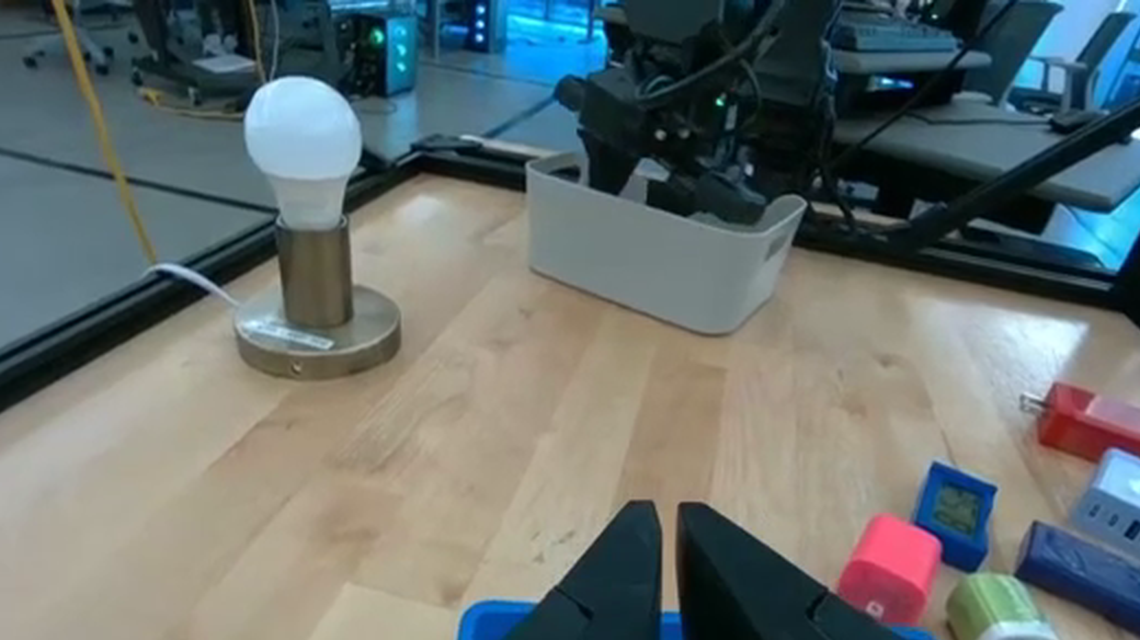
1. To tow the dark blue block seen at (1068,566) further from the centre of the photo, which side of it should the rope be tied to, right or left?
right
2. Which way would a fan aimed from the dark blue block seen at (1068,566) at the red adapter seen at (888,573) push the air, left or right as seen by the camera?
left
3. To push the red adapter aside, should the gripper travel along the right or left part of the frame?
right
